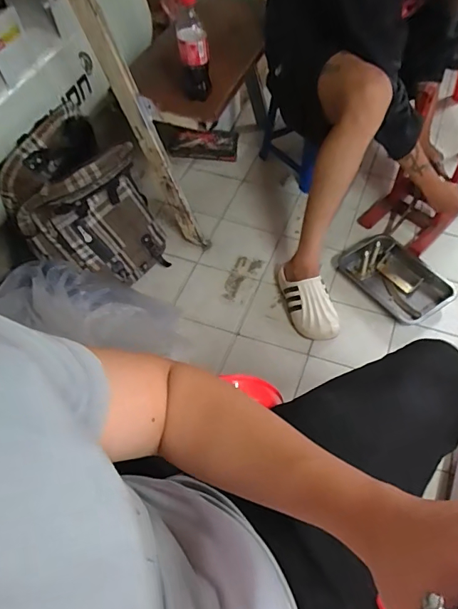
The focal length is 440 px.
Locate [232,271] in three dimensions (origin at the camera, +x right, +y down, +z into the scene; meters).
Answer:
(0.016, -0.086, 1.296)

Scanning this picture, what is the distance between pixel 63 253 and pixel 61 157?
21.5 centimetres

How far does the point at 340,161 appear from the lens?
1022 mm

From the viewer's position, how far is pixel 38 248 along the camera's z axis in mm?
1105

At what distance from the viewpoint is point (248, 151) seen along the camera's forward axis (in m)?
1.610

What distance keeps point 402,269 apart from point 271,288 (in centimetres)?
39.0

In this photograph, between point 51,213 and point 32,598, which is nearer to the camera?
point 32,598

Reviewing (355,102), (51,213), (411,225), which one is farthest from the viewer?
(411,225)

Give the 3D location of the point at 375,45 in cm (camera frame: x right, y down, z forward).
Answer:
(37.7, -64.6, 119.4)

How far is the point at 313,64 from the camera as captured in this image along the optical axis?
4.373ft

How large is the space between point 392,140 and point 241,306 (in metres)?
0.558

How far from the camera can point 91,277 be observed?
1119 millimetres

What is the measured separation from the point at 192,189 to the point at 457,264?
2.850 ft

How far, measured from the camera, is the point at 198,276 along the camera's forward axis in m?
1.288

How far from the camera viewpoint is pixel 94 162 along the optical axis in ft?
3.208

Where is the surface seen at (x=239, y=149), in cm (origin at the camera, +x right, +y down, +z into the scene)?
(4.7, -51.9, 161.7)

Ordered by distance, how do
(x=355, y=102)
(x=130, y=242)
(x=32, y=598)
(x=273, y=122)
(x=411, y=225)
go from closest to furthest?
(x=32, y=598) → (x=355, y=102) → (x=130, y=242) → (x=411, y=225) → (x=273, y=122)

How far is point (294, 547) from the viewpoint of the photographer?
1.286 ft

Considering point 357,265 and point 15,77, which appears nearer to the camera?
point 15,77

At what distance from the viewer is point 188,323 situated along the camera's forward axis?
1.161 metres

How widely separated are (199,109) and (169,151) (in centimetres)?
45.9

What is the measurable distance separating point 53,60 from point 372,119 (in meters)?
0.765

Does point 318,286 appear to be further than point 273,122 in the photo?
No
